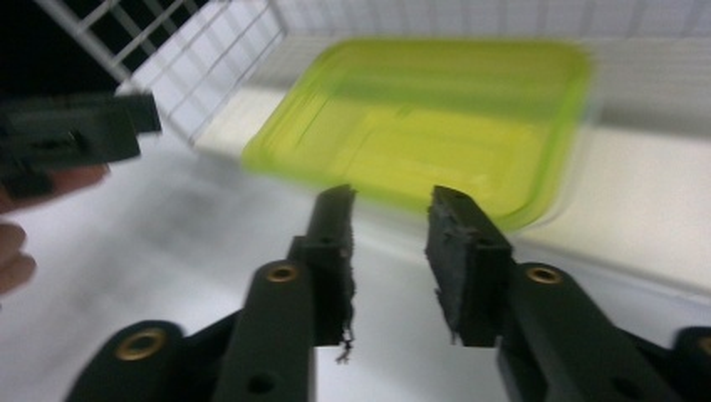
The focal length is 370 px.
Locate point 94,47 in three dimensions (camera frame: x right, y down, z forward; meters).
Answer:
(-0.176, -0.103, 0.244)

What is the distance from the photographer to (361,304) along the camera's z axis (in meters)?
0.20

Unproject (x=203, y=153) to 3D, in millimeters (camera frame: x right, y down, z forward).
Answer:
(-128, -40, 309)

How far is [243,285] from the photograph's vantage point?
230mm

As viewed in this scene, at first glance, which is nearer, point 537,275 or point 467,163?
point 537,275

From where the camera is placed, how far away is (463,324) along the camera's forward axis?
83mm

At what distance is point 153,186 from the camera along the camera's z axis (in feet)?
1.05

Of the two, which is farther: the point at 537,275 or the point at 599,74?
the point at 599,74

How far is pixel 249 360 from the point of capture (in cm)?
5.4

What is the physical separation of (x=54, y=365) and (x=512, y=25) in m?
0.39

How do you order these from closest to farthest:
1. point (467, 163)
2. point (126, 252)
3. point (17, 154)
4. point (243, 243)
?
point (17, 154), point (467, 163), point (243, 243), point (126, 252)

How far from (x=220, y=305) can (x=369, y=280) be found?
0.10 meters

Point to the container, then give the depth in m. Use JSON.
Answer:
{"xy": [420, 126], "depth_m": 0.236}

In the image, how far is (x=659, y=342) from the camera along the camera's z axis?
0.15 m

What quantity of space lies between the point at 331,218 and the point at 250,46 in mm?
306

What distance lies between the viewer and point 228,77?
12.83 inches

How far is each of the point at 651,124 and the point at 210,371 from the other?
227 millimetres

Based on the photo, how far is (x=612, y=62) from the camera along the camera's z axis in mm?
217
